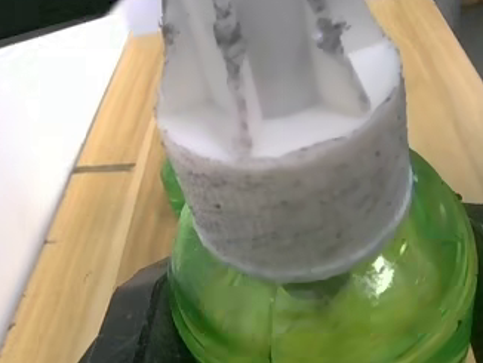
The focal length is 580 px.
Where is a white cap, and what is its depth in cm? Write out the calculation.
Pixel: (283, 110)
Opposite edges: (163, 74), (398, 59)
Span in pixels = sqrt((398 - 163)^2 + (74 - 59)^2) = 235 px
Real span: about 2.4 cm
Distance from the camera = focal length * real span / span in pixels = 580 * 2.4 / 235 = 5.9 cm
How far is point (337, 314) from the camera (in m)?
0.068
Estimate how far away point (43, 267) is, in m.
0.345
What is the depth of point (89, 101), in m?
0.506
